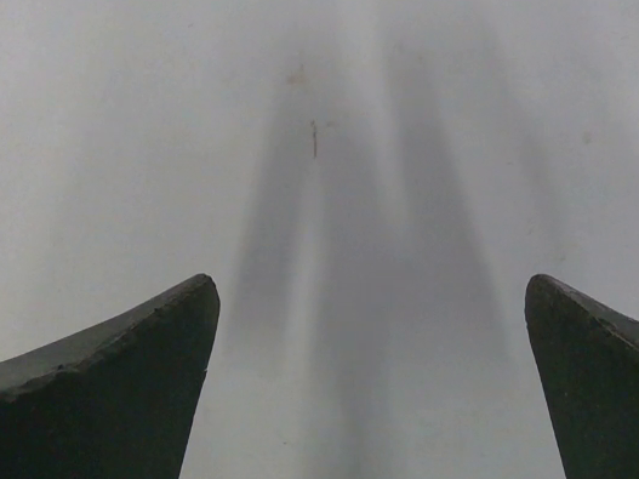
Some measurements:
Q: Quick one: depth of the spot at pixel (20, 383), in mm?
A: around 81 mm
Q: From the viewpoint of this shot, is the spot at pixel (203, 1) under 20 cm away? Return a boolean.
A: false
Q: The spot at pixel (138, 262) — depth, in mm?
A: around 245 mm
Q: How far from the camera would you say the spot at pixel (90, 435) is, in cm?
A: around 8.9 cm
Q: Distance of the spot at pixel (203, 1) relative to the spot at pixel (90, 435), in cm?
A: around 32.1 cm
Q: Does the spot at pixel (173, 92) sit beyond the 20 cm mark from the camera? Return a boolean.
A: true
